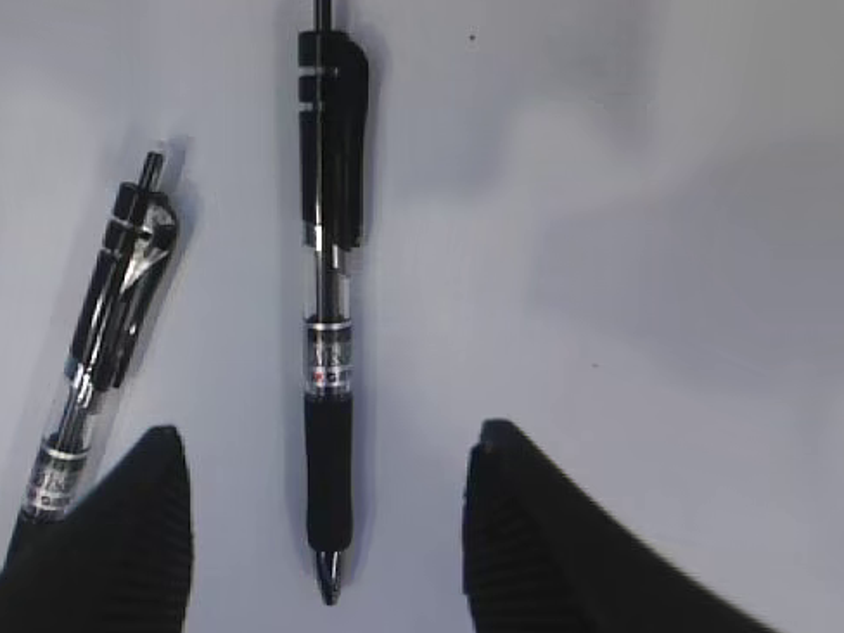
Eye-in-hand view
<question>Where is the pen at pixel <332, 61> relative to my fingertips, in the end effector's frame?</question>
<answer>right by 0.004 meters, up by 0.037 meters, forward by 0.091 meters</answer>
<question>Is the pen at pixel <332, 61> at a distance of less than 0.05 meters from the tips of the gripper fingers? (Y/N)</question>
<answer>N</answer>
